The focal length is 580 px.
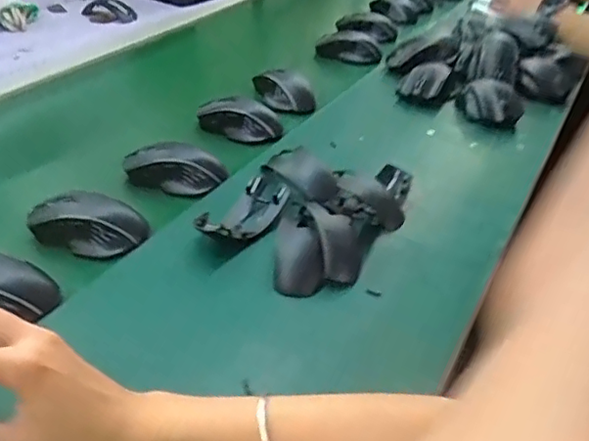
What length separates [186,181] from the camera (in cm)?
64.7

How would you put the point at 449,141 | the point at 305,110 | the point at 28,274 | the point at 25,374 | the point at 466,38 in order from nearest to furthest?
the point at 25,374 < the point at 28,274 < the point at 449,141 < the point at 305,110 < the point at 466,38

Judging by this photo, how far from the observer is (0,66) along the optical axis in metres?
0.97

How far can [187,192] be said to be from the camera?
0.65 metres

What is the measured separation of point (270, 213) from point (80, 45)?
0.64 m

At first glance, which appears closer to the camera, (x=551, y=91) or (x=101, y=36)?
(x=551, y=91)

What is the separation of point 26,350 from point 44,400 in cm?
2.9

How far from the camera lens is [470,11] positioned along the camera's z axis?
1294mm

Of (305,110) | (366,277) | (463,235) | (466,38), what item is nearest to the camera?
(366,277)

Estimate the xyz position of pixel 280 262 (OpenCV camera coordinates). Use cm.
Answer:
(-1.3, 3.9, 53.2)

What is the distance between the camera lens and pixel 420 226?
61.6 cm

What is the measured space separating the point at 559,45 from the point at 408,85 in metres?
0.30

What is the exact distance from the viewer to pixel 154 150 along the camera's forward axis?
0.67 m

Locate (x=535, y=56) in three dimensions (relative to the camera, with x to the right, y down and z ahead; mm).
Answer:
(386, -262, 975)

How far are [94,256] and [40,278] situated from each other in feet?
0.22

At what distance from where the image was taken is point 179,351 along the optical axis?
0.49 metres

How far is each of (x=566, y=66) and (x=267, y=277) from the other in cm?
70.3

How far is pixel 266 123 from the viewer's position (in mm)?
769

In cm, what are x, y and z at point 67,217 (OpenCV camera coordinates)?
(-21.4, -0.3, 54.0)

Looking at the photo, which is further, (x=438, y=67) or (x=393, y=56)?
(x=393, y=56)

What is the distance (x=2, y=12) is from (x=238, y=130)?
0.66m

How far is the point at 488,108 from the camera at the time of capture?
838 mm

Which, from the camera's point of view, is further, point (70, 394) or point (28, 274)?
point (28, 274)
